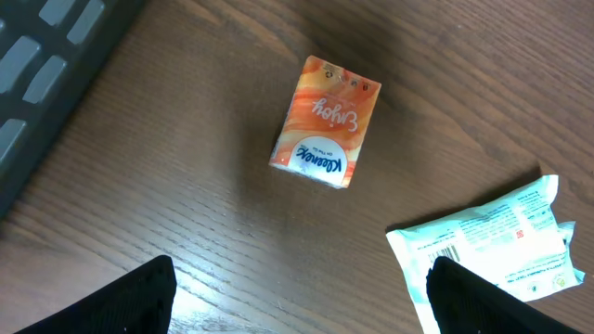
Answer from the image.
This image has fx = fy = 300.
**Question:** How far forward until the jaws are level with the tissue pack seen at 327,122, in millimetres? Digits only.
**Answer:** 114

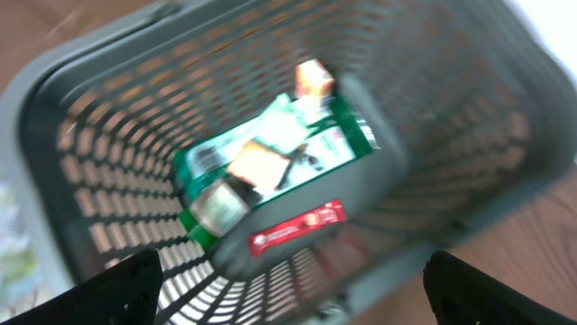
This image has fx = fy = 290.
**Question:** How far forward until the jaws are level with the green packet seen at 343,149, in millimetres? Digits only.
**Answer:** 371

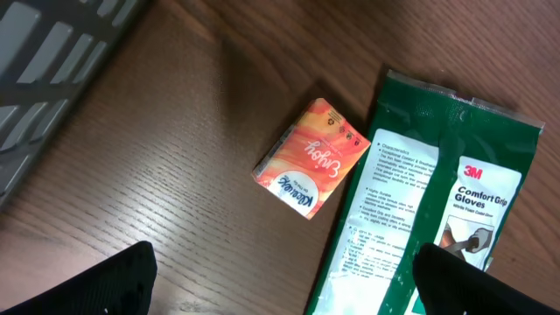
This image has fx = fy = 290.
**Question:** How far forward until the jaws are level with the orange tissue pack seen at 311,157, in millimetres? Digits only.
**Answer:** 111

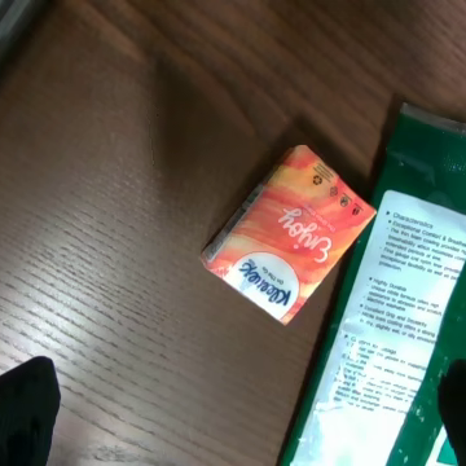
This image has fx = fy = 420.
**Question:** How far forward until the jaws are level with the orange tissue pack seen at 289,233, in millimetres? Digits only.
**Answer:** 111

